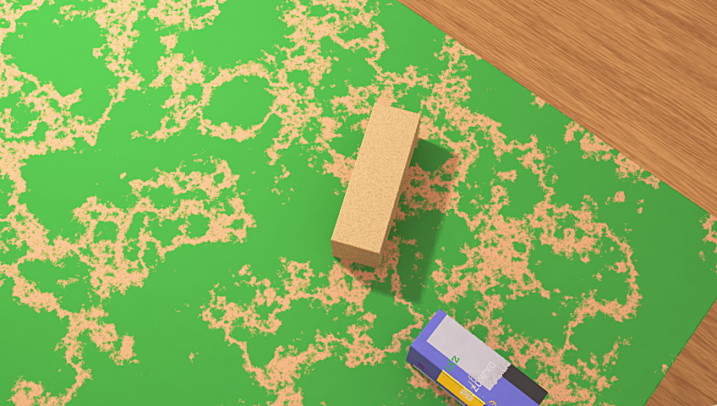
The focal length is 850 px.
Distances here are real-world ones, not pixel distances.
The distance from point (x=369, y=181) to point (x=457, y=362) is 196 mm.
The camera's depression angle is 70°.
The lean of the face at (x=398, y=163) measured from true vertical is 90°.
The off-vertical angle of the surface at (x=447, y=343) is 90°.
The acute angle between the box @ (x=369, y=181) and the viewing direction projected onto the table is 17°.
